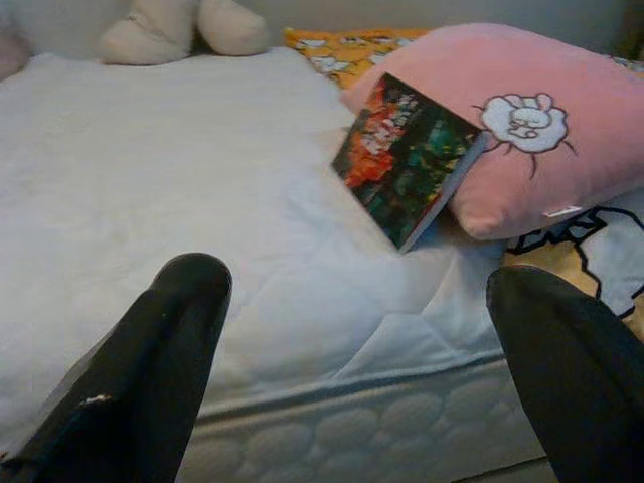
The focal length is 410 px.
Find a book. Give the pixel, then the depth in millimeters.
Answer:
(404, 160), 441 millimeters

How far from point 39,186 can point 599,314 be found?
643 millimetres

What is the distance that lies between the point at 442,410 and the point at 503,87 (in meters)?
0.33

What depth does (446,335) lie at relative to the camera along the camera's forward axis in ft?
1.27

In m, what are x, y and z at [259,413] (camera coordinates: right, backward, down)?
(-0.061, -0.364, 0.154)

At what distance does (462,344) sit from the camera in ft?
1.27

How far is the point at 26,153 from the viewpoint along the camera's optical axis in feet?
2.07

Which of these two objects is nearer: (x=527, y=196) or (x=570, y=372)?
(x=570, y=372)

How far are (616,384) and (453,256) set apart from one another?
0.37 metres

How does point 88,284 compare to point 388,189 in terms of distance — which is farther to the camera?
point 388,189

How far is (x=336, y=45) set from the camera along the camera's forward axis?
4.122 feet

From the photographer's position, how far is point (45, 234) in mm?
446

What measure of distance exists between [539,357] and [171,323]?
0.07 m

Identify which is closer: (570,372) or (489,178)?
(570,372)

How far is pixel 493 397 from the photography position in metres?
0.42

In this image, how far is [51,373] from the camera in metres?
0.32

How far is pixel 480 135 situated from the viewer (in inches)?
14.34

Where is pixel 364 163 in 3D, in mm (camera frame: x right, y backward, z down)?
(46, -501, -95)
